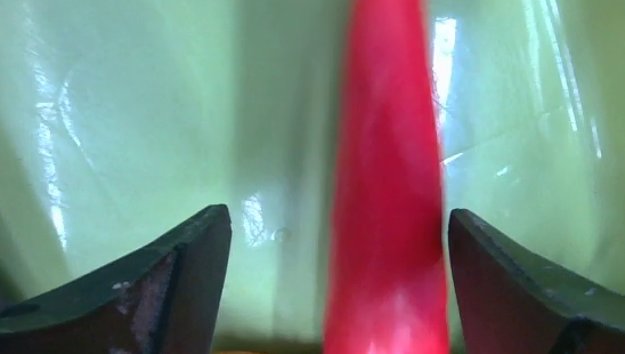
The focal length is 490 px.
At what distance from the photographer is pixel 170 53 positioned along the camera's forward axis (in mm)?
145

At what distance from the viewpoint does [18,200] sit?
15.9 cm

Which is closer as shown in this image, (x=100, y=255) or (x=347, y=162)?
(x=347, y=162)

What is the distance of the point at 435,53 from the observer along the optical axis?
0.15 metres

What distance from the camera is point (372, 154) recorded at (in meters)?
0.13

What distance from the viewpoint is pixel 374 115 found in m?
0.13

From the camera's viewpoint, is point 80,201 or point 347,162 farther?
point 80,201

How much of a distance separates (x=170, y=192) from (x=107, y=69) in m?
0.04

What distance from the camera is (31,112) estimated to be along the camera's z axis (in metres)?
0.15

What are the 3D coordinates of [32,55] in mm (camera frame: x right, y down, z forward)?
(-79, -35, 141)

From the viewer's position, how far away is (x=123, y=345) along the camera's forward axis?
7.9cm

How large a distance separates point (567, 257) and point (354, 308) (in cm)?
11.0

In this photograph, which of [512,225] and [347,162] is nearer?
[347,162]

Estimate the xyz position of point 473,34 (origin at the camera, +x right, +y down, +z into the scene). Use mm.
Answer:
(52, -45, 153)

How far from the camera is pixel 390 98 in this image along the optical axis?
127 millimetres

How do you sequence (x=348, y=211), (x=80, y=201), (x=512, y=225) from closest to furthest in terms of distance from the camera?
(x=348, y=211), (x=80, y=201), (x=512, y=225)

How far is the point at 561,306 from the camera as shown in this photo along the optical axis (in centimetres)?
7.5

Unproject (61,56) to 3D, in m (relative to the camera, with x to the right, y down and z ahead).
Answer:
(-0.072, -0.035, 0.142)

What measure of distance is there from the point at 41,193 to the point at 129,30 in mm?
60

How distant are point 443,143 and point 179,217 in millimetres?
93

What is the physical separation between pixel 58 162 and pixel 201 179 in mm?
43

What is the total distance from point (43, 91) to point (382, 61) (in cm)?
9.9

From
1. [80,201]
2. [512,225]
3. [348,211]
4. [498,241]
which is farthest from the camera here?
[512,225]
